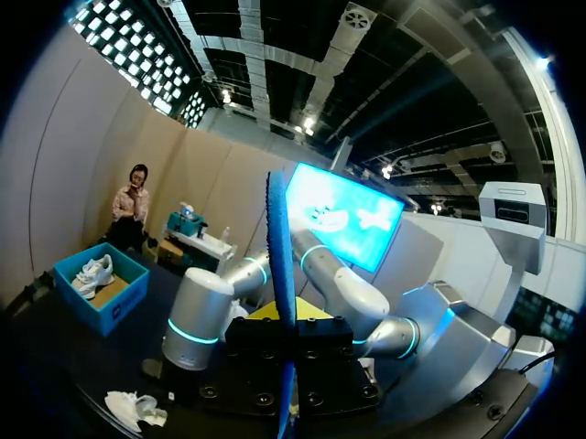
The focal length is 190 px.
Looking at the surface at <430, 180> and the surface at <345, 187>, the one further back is the surface at <430, 180>.
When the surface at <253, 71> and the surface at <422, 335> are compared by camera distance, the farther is the surface at <253, 71>.
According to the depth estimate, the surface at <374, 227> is 5.0 ft from the camera.
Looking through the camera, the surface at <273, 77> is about 14.9 ft away.
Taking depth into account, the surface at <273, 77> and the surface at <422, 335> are 20.8 ft apart.
